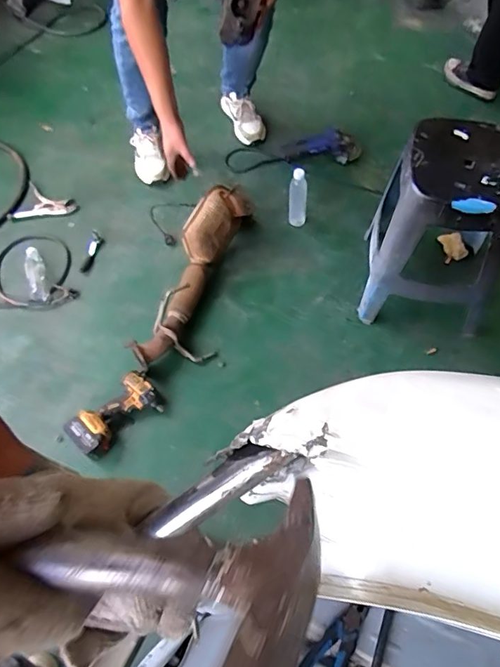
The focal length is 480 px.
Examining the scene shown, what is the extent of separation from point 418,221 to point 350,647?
0.932 m

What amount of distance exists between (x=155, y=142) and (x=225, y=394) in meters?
1.009

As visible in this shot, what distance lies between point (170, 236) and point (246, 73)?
68.8 centimetres

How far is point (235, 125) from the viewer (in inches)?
77.37

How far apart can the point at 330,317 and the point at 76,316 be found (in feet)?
2.643

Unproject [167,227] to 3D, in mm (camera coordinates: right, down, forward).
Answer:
(-275, -353, 1698)

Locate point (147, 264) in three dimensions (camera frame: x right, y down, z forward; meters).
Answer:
(-0.332, -0.222, 1.641)

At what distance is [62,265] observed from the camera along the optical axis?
168.1 centimetres

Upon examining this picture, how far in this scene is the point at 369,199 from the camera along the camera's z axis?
1.761 meters

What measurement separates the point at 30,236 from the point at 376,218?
3.872ft

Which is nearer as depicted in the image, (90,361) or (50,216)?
(90,361)

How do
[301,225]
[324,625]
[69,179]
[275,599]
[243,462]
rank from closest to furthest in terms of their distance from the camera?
1. [275,599]
2. [243,462]
3. [324,625]
4. [301,225]
5. [69,179]

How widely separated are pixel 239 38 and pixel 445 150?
68.2 cm

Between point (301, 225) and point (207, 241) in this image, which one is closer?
point (207, 241)

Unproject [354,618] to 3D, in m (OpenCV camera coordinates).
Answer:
(0.147, 0.400, 0.622)

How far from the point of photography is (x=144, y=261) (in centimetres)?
165.2

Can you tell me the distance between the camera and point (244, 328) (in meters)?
1.496

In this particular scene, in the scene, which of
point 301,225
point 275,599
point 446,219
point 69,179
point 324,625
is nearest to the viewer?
point 275,599

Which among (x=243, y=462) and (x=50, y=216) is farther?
(x=50, y=216)

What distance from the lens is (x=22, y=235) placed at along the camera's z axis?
5.805 feet

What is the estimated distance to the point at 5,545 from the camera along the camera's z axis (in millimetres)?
187

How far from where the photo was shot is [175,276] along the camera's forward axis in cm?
162.8

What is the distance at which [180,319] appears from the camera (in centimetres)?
146.9
